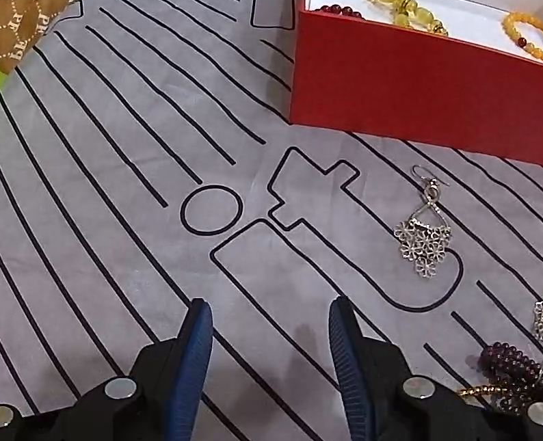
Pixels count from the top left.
If I drew a straight line from the surface at (x=129, y=242) to the surface at (x=207, y=328), how long would it be? Tell me briefly.
It's about 7.0 centimetres.

Does the camera see the surface at (x=207, y=328) from a shorter distance than the surface at (x=337, y=44)? (Y/N)
Y

So how far is the surface at (x=233, y=213) from the surface at (x=337, y=97)? Tell me briefly.
The distance is about 7.1 centimetres.

